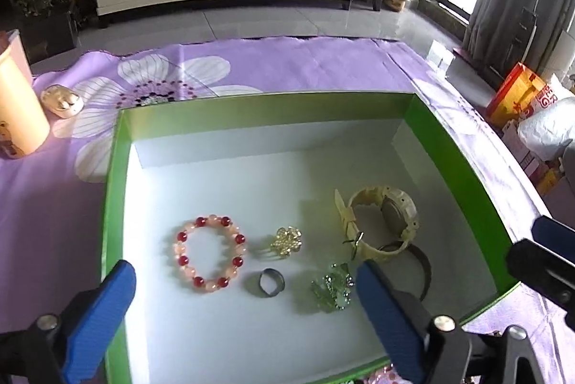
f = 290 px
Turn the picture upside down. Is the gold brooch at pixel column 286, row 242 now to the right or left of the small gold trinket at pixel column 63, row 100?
left

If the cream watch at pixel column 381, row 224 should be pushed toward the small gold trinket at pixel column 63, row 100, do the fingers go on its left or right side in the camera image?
right

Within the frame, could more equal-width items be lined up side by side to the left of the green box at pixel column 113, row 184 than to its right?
no

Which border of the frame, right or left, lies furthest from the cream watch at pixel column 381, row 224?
left

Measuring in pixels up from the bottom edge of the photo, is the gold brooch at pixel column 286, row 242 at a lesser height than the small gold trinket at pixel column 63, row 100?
yes

